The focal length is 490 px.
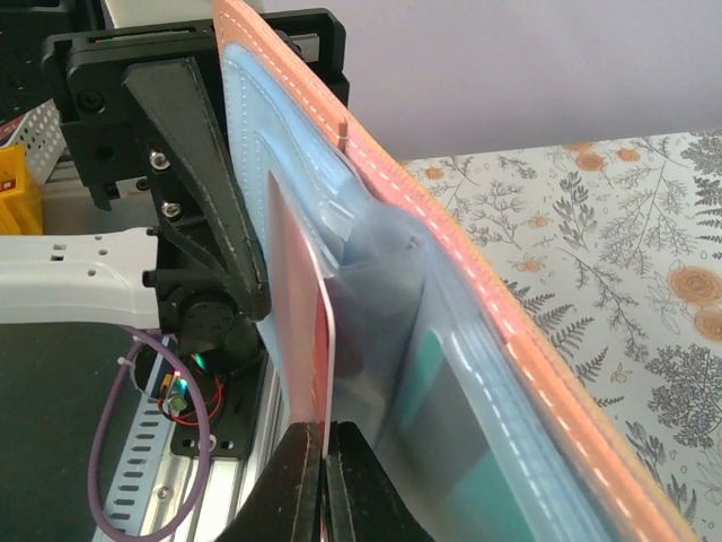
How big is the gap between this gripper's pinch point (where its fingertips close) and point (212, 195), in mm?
71

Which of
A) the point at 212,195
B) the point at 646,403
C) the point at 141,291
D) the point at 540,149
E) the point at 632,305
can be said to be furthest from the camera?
the point at 540,149

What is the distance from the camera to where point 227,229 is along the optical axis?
0.12 m

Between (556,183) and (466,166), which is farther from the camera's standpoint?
(466,166)

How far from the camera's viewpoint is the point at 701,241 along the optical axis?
1.507 ft

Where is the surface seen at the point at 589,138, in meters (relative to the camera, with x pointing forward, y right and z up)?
(0.604, 0.272, 0.159)

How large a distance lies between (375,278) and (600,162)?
1.770 feet

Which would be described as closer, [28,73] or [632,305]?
[28,73]

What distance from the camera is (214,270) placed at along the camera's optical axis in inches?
6.00

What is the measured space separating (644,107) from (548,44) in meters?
0.14

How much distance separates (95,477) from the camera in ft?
1.27

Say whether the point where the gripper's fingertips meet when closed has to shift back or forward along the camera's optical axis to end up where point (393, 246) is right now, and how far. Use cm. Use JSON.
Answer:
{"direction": "back", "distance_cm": 1.7}

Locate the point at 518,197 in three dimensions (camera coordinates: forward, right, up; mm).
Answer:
(528, 165, 78)

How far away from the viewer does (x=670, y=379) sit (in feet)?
1.26

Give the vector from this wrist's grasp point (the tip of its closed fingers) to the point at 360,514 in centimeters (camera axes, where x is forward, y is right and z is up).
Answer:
(-3.6, 0.6, 0.5)

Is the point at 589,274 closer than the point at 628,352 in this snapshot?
No

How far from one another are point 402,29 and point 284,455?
52.3 cm

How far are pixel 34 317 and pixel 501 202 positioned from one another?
1.457 ft

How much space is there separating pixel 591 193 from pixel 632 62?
0.487ft

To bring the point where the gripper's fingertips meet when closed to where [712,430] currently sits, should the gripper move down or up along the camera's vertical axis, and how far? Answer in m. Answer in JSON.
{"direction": "down", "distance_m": 0.078}

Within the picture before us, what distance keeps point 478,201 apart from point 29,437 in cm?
50.7

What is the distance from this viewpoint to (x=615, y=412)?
14.79 inches

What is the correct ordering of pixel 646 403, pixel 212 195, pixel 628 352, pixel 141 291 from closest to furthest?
pixel 212 195 < pixel 141 291 < pixel 646 403 < pixel 628 352

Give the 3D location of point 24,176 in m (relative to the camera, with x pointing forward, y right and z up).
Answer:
(0.577, -0.427, 0.120)

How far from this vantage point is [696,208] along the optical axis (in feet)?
1.59

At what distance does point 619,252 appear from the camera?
1.528 ft

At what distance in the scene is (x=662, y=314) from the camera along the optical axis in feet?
1.38
